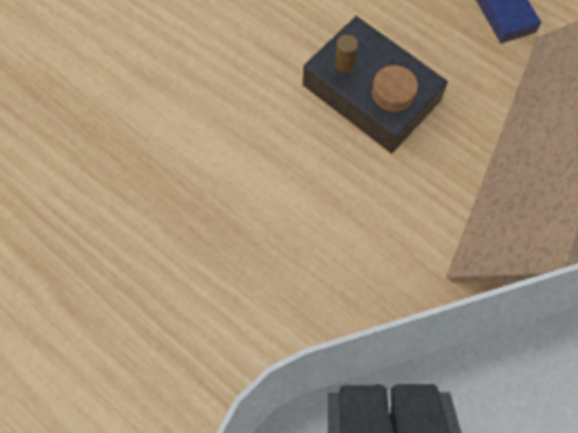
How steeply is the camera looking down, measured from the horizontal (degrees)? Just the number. 69
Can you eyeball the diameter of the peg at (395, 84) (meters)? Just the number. 0.022
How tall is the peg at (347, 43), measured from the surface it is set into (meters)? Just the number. 0.020
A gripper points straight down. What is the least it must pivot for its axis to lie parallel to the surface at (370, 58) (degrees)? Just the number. 90
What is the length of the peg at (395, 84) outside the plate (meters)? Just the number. 0.009
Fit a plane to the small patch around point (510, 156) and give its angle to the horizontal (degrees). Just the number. 59
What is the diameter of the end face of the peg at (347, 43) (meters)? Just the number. 0.010
